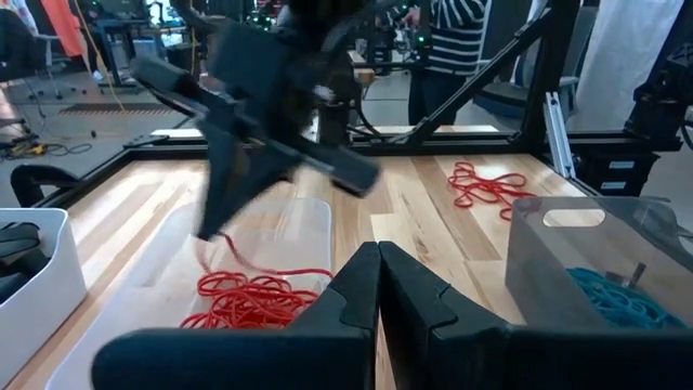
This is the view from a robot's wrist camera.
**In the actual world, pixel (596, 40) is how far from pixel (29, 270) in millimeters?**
~3019 mm

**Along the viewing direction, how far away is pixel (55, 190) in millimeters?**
~497 mm

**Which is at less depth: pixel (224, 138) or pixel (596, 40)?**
pixel (224, 138)

